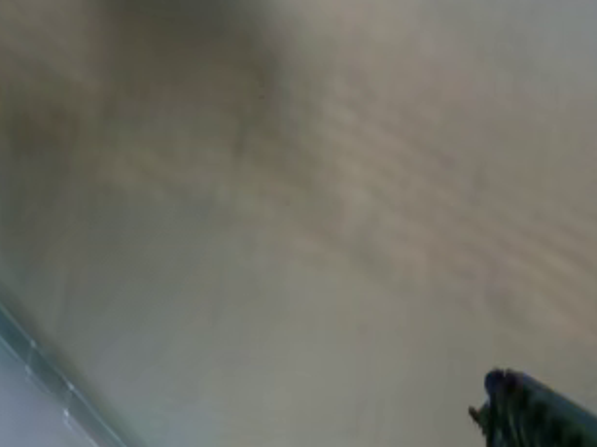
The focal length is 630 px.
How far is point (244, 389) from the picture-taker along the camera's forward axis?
27.3 centimetres

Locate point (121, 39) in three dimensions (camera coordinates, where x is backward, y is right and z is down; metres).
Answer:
(-0.260, -0.076, -0.079)

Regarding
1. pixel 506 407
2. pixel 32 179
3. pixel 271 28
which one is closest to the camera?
pixel 506 407

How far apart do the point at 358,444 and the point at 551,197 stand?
0.173m

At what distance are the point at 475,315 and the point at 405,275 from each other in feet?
0.151

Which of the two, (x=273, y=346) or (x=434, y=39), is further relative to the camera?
(x=434, y=39)

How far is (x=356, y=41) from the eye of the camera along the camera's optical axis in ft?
1.037

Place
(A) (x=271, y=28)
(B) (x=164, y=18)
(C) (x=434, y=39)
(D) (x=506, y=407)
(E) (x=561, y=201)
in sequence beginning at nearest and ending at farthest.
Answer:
(D) (x=506, y=407), (B) (x=164, y=18), (A) (x=271, y=28), (C) (x=434, y=39), (E) (x=561, y=201)

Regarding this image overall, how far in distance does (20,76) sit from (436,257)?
0.212 metres

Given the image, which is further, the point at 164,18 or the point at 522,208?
the point at 522,208

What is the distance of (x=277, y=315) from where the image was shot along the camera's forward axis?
0.283m

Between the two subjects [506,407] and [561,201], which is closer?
[506,407]

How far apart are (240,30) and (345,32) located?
0.057m

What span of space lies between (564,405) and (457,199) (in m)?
0.256

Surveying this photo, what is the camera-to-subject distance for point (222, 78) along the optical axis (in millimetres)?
280

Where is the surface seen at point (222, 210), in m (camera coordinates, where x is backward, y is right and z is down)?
(-0.275, -0.034, -0.006)

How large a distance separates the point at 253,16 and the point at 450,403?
20.8 centimetres

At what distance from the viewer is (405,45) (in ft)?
1.082

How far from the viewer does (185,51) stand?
0.897 ft

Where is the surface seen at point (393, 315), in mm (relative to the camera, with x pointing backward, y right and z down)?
(-311, 44, 43)

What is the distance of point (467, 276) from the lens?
33.3cm

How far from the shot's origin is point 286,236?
0.947 feet

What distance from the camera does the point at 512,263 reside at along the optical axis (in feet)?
1.140
